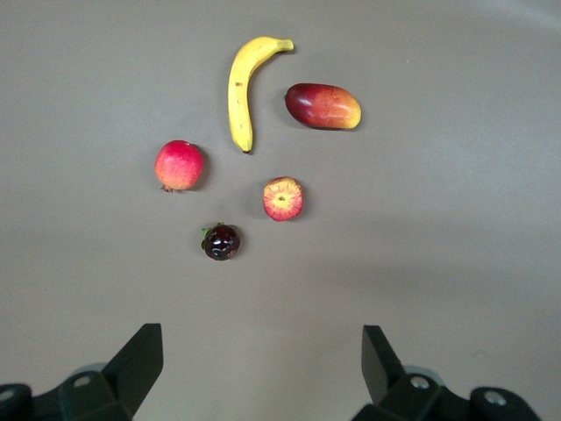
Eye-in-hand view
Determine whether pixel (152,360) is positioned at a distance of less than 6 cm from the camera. no
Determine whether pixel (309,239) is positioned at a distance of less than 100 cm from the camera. yes
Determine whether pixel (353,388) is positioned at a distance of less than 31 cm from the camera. no
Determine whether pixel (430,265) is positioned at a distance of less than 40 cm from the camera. no
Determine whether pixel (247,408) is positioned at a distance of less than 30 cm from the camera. no
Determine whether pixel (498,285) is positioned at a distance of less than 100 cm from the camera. yes
